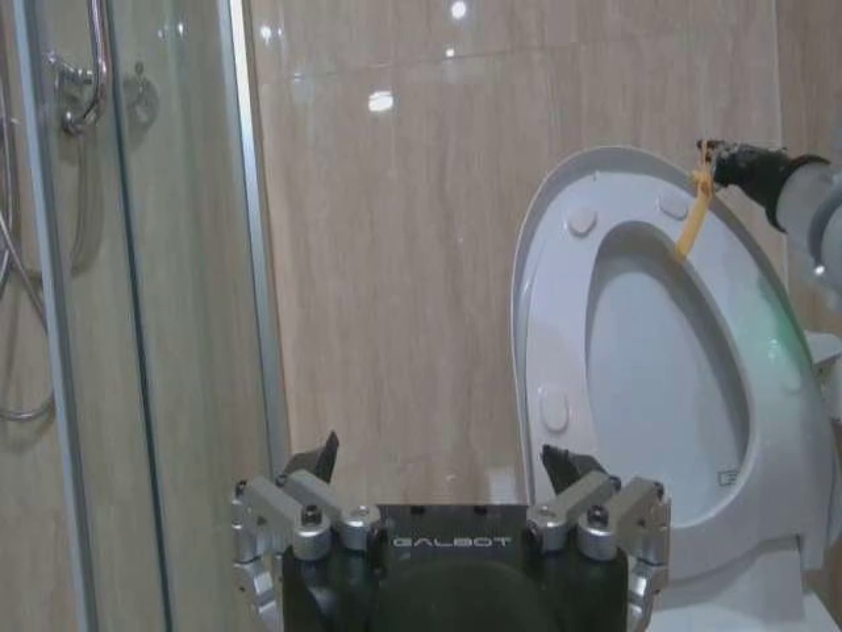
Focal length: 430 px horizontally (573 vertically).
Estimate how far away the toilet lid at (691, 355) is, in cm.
53.8
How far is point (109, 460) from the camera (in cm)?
43.3
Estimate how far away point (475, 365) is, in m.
0.85
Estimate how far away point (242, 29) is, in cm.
80.6
